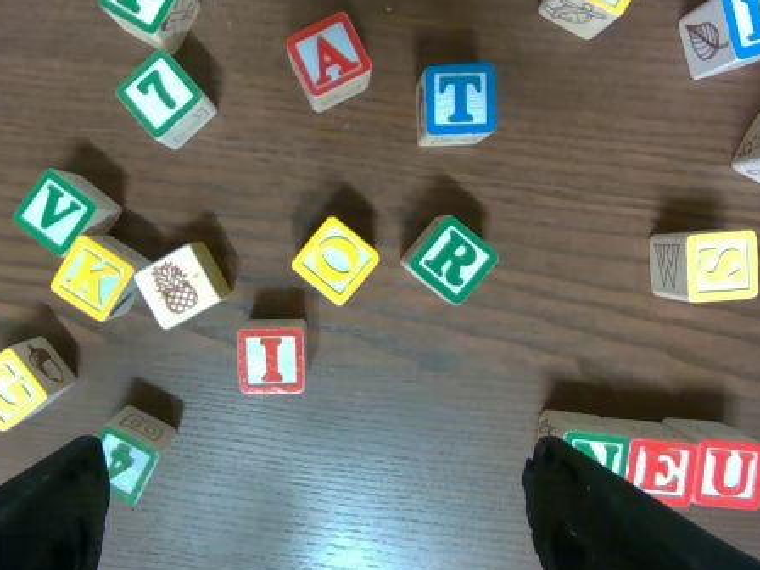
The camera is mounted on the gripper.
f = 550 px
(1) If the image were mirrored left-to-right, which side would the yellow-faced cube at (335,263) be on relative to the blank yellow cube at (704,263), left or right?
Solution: Right
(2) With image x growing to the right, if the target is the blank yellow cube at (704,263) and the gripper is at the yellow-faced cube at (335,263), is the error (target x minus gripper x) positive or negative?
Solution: Positive
